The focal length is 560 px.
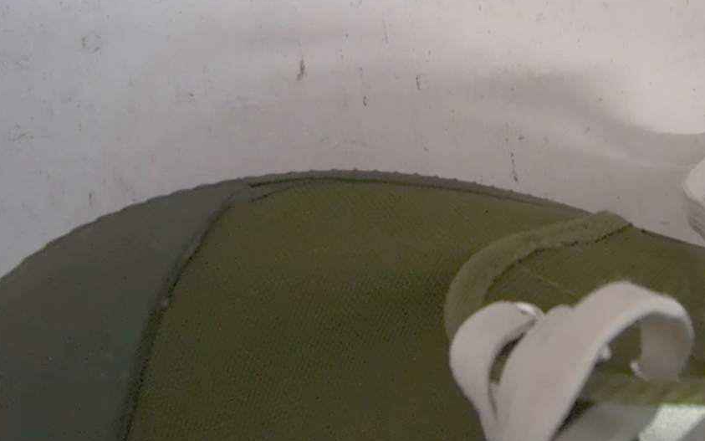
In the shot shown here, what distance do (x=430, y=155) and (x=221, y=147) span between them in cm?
6.0

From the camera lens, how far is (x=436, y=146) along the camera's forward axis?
6.66 inches

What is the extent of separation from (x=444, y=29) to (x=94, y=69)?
0.098m

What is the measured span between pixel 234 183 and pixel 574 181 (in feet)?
0.331

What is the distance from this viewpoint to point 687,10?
0.168 metres

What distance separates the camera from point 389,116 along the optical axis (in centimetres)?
16.9

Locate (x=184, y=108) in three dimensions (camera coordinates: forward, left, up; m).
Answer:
(0.169, 0.045, 0.030)

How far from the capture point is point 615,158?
17.0cm

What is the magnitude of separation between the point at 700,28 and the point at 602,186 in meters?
0.065

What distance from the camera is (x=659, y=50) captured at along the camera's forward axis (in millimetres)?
169

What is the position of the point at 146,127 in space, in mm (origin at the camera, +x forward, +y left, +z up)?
(169, 55, 25)

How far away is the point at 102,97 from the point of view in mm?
169

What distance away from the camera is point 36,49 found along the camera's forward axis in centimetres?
16.8

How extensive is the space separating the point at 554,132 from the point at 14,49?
0.504 ft

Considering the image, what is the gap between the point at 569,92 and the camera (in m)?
0.169

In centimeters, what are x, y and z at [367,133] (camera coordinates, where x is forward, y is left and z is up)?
(16.9, -0.6, 2.4)

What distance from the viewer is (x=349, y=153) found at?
169 mm
